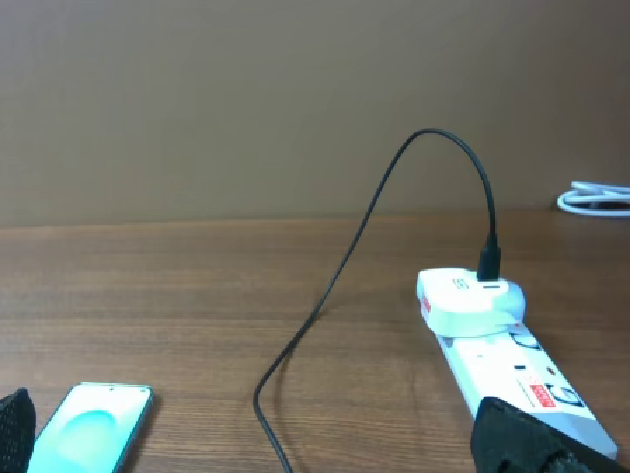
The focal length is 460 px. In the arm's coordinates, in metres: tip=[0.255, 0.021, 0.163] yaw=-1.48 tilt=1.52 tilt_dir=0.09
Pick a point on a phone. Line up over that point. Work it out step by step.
Phone: at (84, 441)
Going straight down, the gripper lands: below the image
Offset right in the image ≈ -0.127 m
Offset up in the image ≈ 0.141 m
Image right, in the arm's axes = (cos(yaw), sin(yaw)) = (cos(-1.48), sin(-1.48)) = (0.091, -0.996)
Image up, in the arm's axes = (-sin(yaw), cos(yaw)) = (0.996, 0.091)
Move = offset right × image right + offset up × image up = -0.127 × (0.091, -0.996) + 0.141 × (0.996, 0.091) = (0.129, 0.139) m
Goal = tip + move = (0.255, 0.021) + (0.129, 0.139) = (0.384, 0.160) m
Distance to move = √(0.129² + 0.139²) = 0.190 m
Lined up before the move (within 0.02 m)? 0.190 ≥ 0.02, so no
